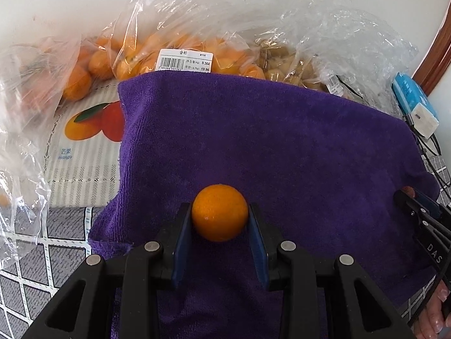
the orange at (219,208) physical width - 31 millimetres.
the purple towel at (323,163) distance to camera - 168 millimetres.
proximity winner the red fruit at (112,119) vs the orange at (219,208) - The orange.
